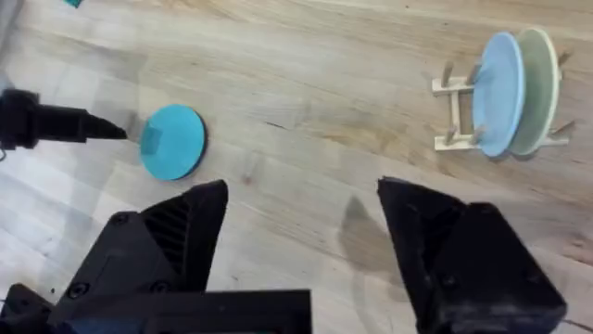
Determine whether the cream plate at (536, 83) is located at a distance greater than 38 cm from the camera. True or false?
false
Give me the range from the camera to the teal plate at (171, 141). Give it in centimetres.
around 51.1 cm
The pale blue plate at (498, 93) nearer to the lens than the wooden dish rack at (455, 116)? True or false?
true
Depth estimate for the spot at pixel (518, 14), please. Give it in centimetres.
around 38.7 cm
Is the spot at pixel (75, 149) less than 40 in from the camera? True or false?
true
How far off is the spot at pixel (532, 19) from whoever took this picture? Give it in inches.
around 15.0 in
